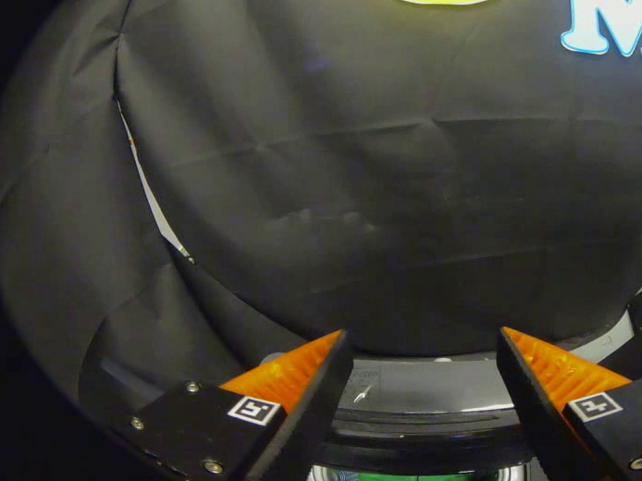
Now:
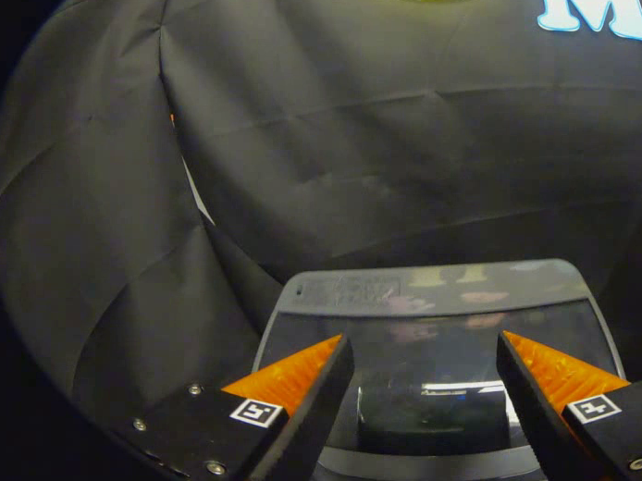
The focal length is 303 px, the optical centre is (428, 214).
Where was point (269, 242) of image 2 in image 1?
[244, 276]
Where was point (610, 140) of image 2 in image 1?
[622, 179]
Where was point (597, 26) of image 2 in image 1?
[627, 50]
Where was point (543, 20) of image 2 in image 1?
[567, 39]
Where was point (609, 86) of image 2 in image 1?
[631, 120]
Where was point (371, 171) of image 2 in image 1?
[353, 208]
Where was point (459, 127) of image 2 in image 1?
[457, 162]
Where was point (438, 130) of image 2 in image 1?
[432, 165]
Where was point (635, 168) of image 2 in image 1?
out of view
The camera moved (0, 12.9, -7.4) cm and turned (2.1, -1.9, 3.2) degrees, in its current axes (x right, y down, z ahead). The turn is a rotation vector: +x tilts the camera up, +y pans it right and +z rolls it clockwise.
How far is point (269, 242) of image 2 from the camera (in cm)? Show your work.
Match in image 1: (244, 276)
Lens distortion: too large to triangulate
Estimated depth ~ 68.0 cm
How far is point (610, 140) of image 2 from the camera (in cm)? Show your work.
Match in image 1: (622, 179)
Lens distortion: too large to triangulate
Estimated depth ~ 69.8 cm
